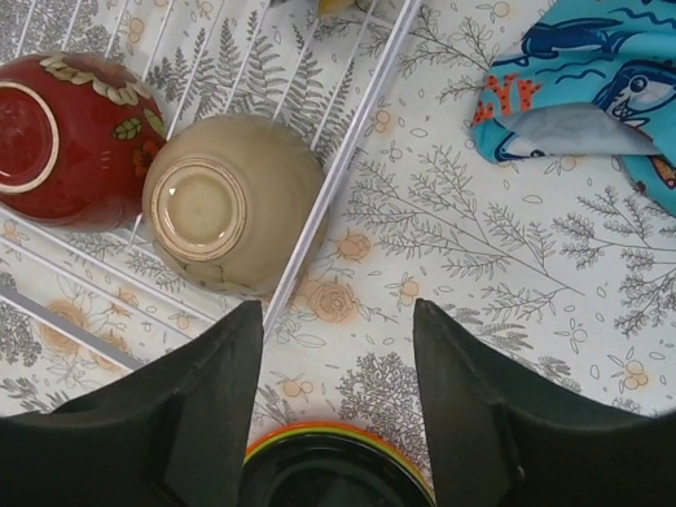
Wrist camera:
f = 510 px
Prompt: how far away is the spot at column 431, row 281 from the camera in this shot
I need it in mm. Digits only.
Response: 323

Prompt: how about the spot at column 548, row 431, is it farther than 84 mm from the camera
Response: no

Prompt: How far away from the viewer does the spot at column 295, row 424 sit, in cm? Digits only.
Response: 32.9

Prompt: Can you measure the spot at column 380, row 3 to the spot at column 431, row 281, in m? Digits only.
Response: 0.177

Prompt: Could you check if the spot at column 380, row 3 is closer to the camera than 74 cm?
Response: yes

